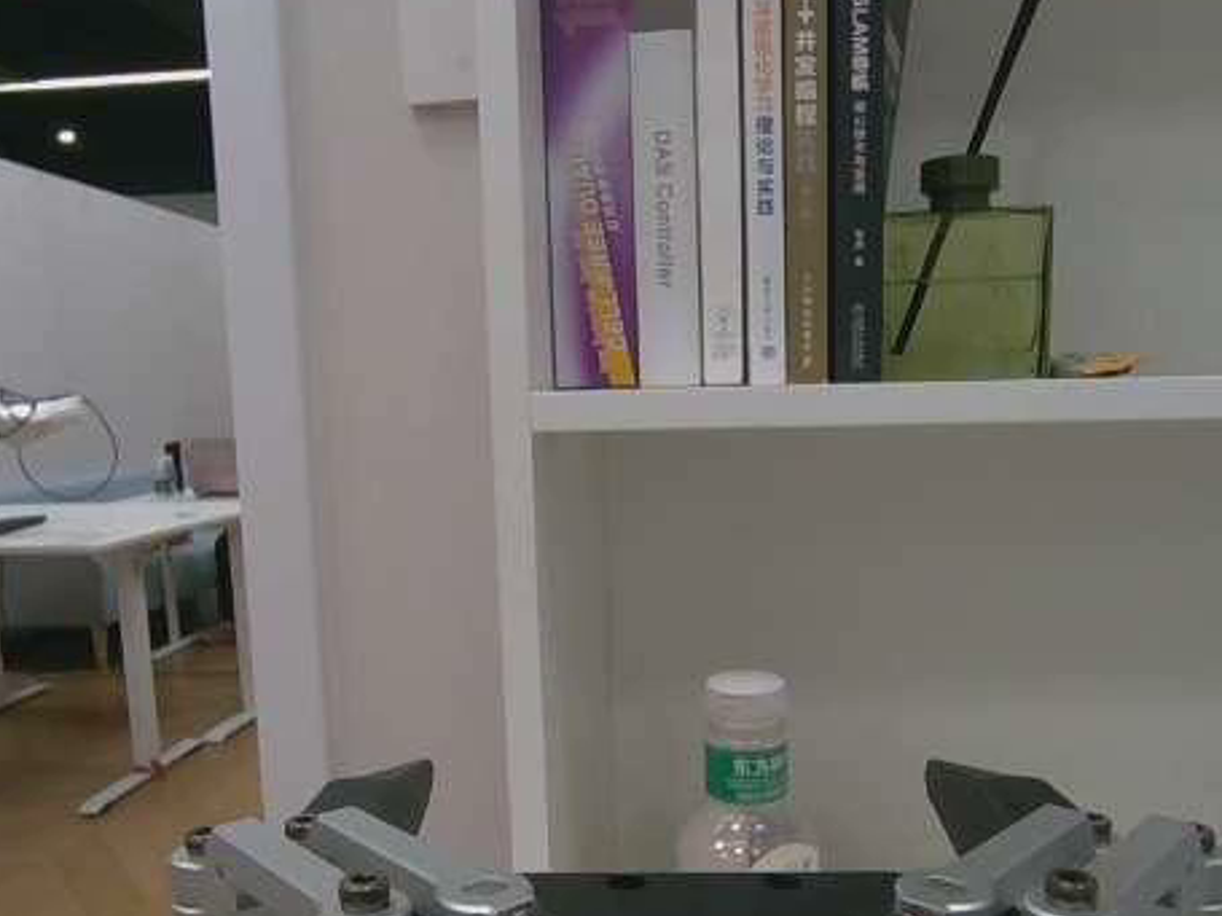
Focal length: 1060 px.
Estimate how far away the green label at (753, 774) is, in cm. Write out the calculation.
True size: about 3.8 cm
Endpoints: (707, 774), (788, 774)
Size in the image = 788 - 707 = 81 px
Distance from the camera = focal length * true size / size in the image = 1060 * 3.8 / 81 = 49.7 cm
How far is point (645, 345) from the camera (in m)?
0.519
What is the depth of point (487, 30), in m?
0.450
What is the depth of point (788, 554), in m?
0.706
